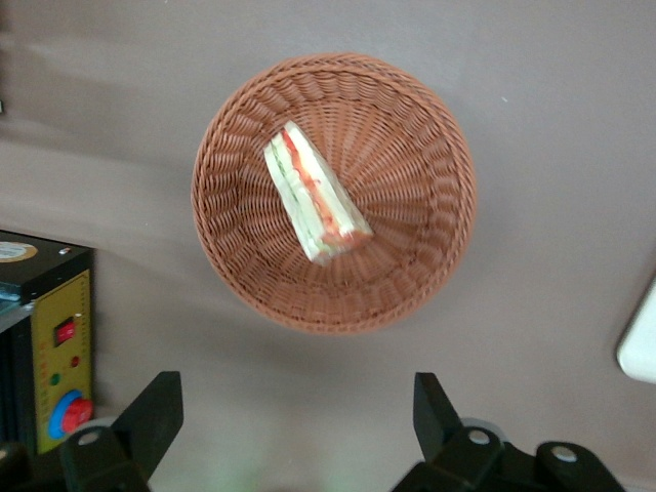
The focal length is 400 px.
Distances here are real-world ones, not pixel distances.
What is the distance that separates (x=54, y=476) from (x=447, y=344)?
478 millimetres

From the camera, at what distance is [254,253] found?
473 mm

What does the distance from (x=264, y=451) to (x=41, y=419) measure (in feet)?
0.949

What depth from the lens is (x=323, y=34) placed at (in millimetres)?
408

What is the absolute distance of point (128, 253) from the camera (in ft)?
1.629

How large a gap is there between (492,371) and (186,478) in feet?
1.599

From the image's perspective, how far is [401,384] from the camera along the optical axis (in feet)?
1.769

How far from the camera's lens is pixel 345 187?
1.432 ft

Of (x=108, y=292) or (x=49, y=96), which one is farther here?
(x=108, y=292)

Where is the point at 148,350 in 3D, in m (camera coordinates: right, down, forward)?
(-0.250, 0.135, 0.541)

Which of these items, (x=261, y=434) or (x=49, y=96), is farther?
(x=261, y=434)

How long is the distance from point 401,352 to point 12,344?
0.428 m

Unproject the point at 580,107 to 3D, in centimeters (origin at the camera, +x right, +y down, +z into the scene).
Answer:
(26.4, -15.3, 41.7)

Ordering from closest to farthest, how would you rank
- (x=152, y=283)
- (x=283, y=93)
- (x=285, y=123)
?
(x=283, y=93) < (x=285, y=123) < (x=152, y=283)

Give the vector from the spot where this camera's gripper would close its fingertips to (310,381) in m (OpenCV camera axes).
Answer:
(-0.016, 0.127, 0.382)

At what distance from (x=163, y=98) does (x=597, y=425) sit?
0.695m

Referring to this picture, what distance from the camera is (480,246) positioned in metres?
0.472

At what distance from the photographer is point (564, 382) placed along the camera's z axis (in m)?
0.526

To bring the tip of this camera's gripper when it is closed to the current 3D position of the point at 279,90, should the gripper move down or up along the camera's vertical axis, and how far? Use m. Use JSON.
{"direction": "up", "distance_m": 0.211}

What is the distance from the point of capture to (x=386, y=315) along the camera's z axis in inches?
17.56

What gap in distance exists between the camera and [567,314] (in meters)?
0.495

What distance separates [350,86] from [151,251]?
0.310 m

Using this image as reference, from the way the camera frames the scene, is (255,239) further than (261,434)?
No

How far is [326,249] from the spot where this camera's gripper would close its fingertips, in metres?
0.192

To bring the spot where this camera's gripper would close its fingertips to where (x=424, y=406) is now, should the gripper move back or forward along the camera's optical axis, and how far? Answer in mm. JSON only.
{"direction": "back", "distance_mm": 34}

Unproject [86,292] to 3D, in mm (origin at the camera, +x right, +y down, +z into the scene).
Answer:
(-304, 51, 492)

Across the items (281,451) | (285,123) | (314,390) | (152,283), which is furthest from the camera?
(281,451)
